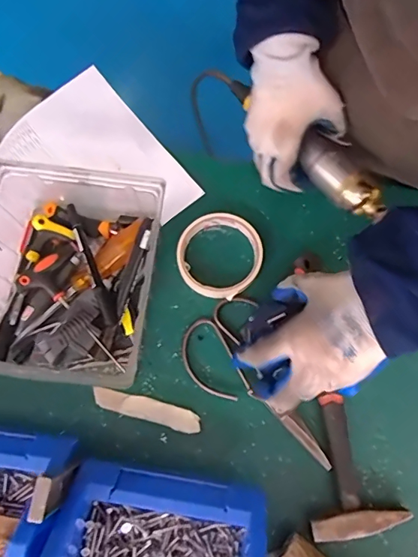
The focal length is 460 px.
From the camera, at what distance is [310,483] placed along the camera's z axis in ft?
1.408

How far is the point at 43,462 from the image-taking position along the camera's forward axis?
380 mm

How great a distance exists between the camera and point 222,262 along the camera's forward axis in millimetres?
487

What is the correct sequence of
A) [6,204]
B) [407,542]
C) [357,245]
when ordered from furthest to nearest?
[6,204], [407,542], [357,245]

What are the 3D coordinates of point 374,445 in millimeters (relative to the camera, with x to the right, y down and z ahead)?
(159, 160, 443)

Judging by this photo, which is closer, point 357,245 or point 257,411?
point 357,245

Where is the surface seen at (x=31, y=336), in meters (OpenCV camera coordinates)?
(-0.175, 0.057, 0.457)

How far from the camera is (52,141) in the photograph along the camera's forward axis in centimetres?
52.5

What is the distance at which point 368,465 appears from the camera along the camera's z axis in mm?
437

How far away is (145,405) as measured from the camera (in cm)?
44.7

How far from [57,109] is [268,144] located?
10.33 inches

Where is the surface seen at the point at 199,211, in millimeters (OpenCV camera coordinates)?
(-10, -74, 499)

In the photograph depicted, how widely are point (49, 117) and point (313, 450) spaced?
46.1 cm

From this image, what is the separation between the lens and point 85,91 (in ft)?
1.706

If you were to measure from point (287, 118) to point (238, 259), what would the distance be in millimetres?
153

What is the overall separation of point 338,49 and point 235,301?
26.5 cm

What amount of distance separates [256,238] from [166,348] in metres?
0.147

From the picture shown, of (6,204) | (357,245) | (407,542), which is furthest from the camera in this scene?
(6,204)

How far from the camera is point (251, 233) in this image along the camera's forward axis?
48.3cm

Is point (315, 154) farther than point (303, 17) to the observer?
Yes

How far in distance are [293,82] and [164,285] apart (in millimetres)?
236

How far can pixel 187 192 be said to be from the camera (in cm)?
49.9

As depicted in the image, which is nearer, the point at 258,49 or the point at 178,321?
the point at 258,49
